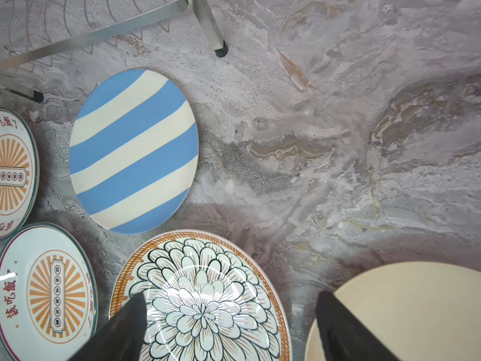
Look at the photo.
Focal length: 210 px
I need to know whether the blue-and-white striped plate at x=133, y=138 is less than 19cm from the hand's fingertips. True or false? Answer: false
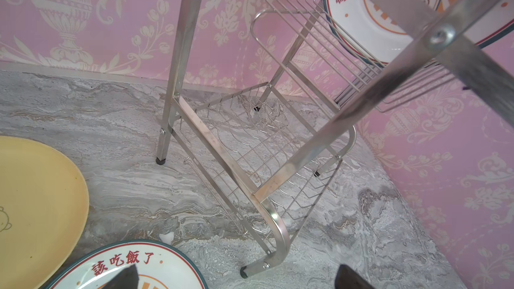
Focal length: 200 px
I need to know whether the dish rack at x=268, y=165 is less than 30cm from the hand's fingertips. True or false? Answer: false
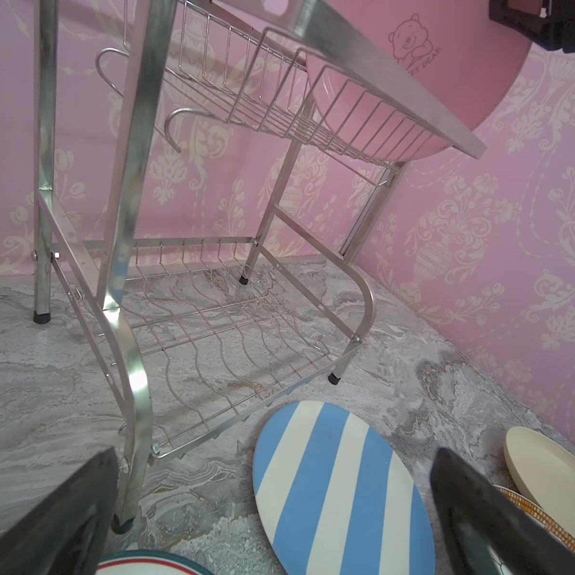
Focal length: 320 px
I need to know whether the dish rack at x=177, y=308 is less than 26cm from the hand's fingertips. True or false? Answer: false
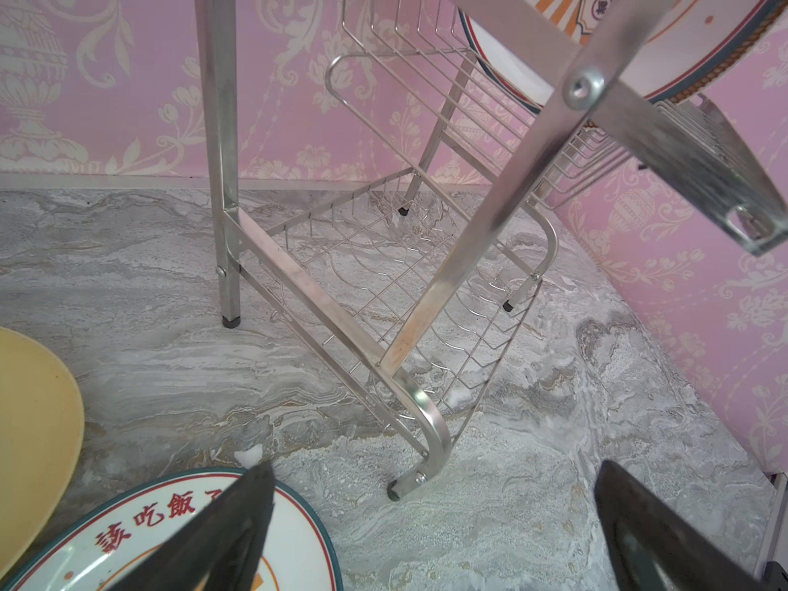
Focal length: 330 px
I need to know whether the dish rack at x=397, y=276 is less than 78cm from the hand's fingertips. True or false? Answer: true
